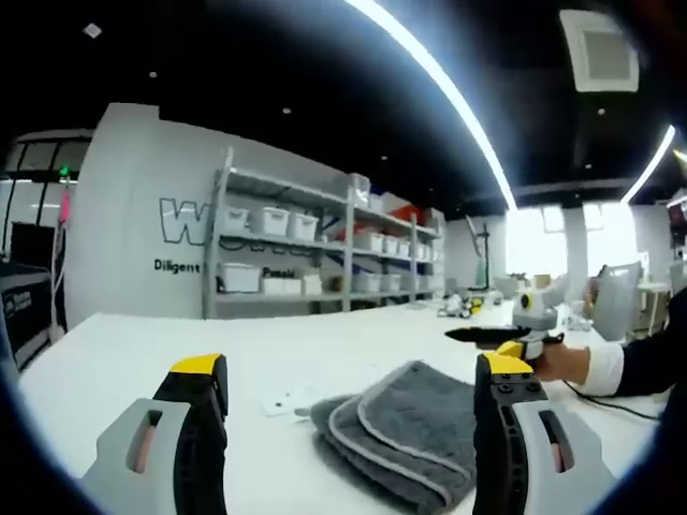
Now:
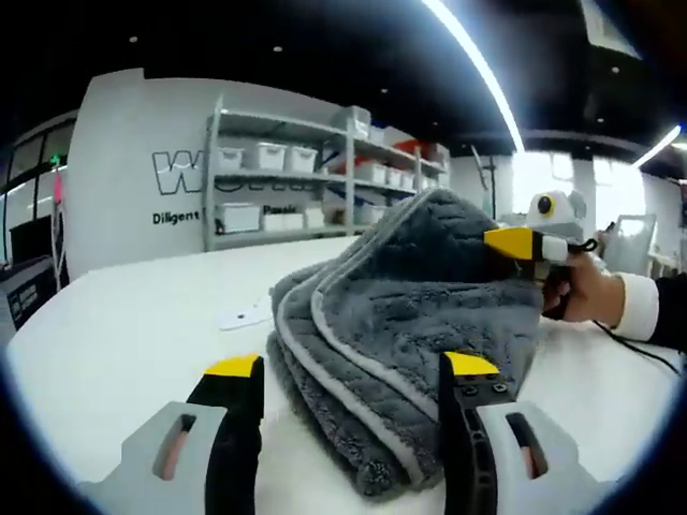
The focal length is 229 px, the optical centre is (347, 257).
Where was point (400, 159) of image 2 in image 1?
[397, 226]
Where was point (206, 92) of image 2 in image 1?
[216, 145]
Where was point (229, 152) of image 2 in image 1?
[235, 212]
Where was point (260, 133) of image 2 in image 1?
[265, 195]
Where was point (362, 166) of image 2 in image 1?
[360, 234]
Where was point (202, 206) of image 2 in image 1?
[203, 260]
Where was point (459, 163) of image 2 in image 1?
[453, 227]
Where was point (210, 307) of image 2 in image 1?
[246, 392]
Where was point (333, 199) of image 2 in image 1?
[331, 266]
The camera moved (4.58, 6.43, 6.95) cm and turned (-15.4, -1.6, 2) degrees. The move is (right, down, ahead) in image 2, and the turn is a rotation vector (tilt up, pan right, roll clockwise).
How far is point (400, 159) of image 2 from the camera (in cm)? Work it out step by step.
In image 1: (397, 226)
Lens distortion: too large to triangulate
Depth ≈ 344.0 cm
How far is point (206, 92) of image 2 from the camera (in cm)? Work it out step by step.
In image 1: (216, 145)
Lens distortion: too large to triangulate
Depth ≈ 173.0 cm
